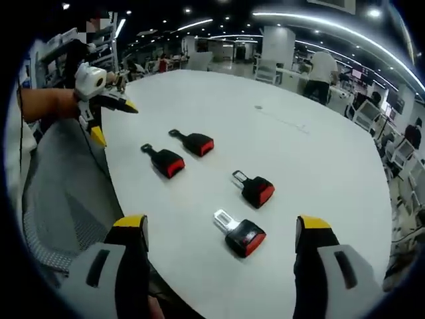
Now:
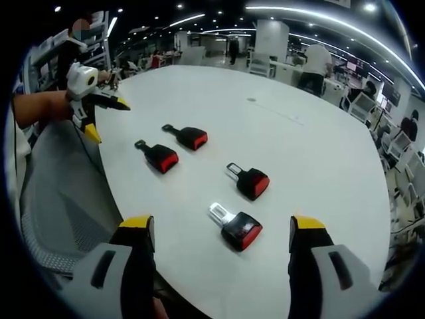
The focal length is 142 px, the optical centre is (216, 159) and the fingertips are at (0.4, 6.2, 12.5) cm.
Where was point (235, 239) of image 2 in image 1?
[238, 245]
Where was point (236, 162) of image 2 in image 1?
[242, 170]
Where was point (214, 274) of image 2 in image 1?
[217, 280]
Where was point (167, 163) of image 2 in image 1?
[173, 168]
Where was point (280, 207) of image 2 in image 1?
[284, 214]
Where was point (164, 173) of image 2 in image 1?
[170, 178]
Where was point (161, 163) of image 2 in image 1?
[167, 167]
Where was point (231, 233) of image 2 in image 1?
[235, 240]
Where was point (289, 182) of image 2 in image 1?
[294, 190]
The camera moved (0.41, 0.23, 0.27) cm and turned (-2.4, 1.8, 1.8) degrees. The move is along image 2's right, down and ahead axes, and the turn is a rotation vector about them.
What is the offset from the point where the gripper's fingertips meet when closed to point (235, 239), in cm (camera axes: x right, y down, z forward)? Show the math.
Same point in image 1: (238, 245)
Lens distortion: too large to triangulate
Estimated depth ≈ 17.9 cm
Right of the camera ≈ 2.7 cm
Down from the camera ≈ 11.3 cm
Offset = (right, down, depth) − fingertips = (2.7, 11.3, 17.9) − (0.4, 6.2, 12.5) = (2.3, 5.1, 5.4) cm
Between the fingers? no
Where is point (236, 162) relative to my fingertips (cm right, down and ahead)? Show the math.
Same point in image 1: (242, 170)
Lens distortion: small
Without the rotation = (242, 170) rotated by (2.4, -1.8, -1.8) degrees = (238, 163)
Parallax in x = 238 − 236 = 2 px, too small to triangulate
Estimated depth ≈ 32.5 cm
Right of the camera ≈ 4.8 cm
Down from the camera ≈ 0.6 cm
Offset = (right, down, depth) − fingertips = (4.8, 0.6, 32.5) − (0.4, 6.2, 12.5) = (4.4, -5.6, 20.0) cm
Between the fingers? no
